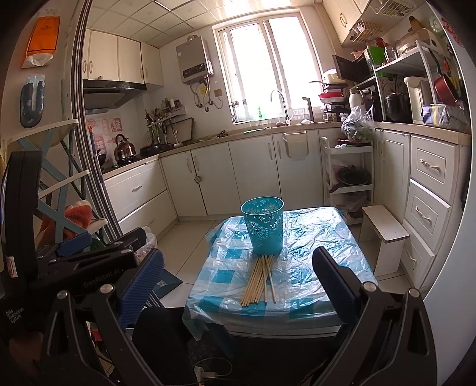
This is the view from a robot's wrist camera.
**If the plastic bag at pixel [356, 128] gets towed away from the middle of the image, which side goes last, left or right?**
Left.

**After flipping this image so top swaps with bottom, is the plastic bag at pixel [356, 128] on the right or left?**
Right.

